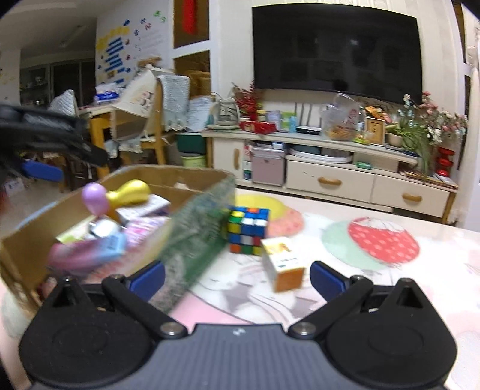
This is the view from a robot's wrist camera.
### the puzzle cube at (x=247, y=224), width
roughly 5.0 centimetres

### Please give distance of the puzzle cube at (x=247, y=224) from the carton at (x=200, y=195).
roughly 8.1 centimetres

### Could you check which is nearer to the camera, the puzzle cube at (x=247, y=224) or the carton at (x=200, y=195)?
the carton

